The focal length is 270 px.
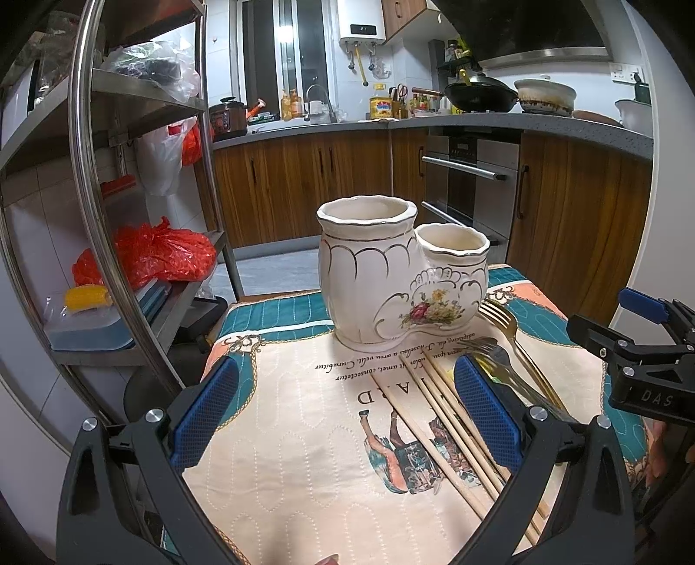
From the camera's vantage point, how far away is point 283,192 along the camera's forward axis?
59.35 inches

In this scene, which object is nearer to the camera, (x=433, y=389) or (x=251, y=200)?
(x=433, y=389)

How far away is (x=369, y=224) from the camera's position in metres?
0.18

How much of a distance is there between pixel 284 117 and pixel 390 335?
2067 millimetres

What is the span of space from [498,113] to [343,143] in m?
1.05

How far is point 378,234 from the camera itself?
7.52 inches

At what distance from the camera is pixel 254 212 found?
1536 millimetres

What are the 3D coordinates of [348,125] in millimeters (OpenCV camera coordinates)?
(26, -921, 1356)

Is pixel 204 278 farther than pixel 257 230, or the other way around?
pixel 257 230

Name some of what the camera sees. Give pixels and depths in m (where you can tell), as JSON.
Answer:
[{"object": "steel shelf rack", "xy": [85, 182]}, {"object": "oven", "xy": [469, 191], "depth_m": 0.826}, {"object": "printed cloth", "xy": [296, 435], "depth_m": 0.181}]

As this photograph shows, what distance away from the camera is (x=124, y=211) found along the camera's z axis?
53.1 centimetres

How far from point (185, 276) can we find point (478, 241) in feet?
1.68

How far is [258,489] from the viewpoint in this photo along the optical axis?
0.14m

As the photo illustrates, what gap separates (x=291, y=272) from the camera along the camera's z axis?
1.50 meters

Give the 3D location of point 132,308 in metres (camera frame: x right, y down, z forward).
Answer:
(-0.305, 0.034, 0.297)

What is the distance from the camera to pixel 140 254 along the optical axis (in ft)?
1.36

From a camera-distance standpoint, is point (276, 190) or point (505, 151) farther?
point (276, 190)

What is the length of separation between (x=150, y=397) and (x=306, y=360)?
54.8 centimetres
